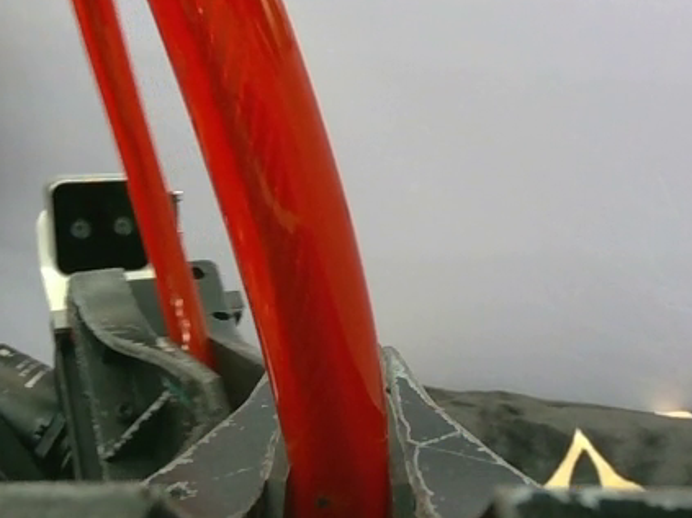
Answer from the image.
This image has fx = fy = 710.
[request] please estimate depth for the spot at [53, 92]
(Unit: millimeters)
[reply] Close to 624 millimeters.
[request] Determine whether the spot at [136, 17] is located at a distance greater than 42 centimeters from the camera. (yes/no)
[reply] Yes
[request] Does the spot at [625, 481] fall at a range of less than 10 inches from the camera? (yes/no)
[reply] No
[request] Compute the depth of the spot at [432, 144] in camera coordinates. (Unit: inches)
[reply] It's about 25.9 inches away.
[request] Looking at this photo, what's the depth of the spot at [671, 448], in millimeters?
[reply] Approximately 560 millimeters.
